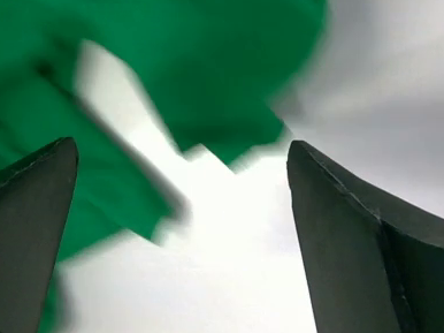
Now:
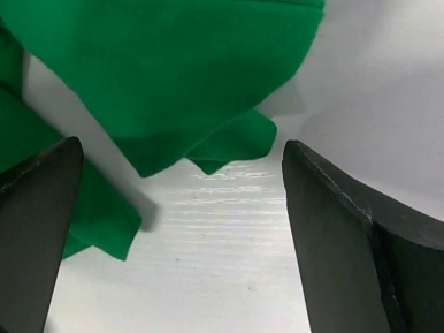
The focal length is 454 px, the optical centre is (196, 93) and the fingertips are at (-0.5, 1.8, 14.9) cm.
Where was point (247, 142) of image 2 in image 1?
[254, 130]
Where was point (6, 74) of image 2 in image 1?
[69, 81]
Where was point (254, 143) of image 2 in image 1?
[259, 131]
